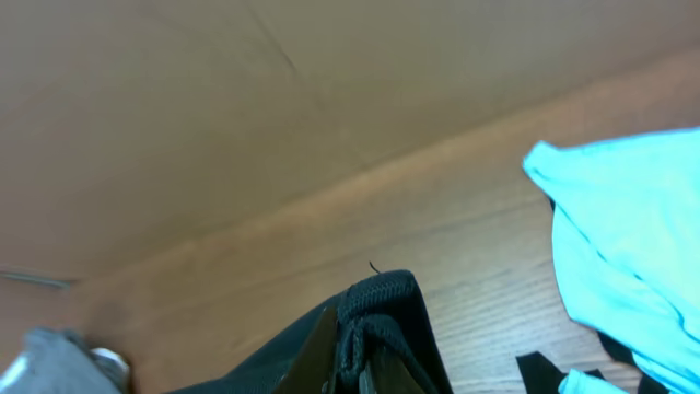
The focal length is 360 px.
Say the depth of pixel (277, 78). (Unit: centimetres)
48.4 centimetres.
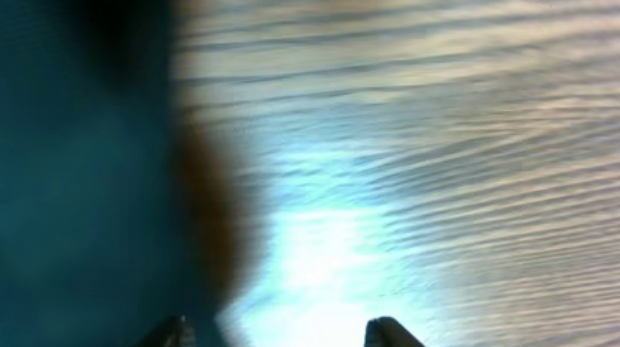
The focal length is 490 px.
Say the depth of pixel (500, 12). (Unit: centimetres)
13.5 centimetres.
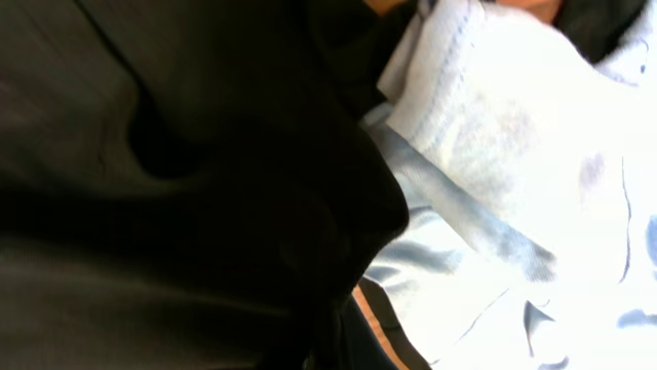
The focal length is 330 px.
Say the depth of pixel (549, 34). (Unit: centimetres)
9.9 centimetres.
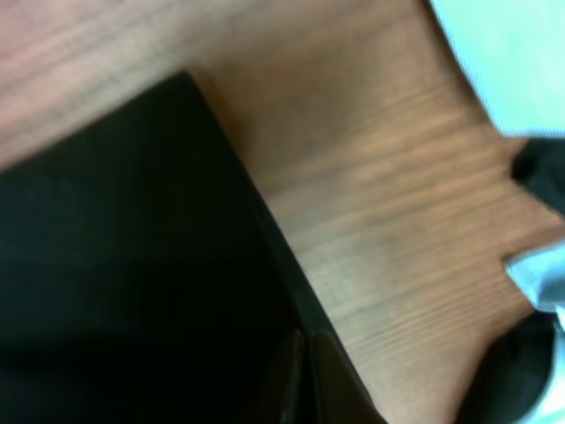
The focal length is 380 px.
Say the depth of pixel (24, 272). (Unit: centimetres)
14.3 centimetres.
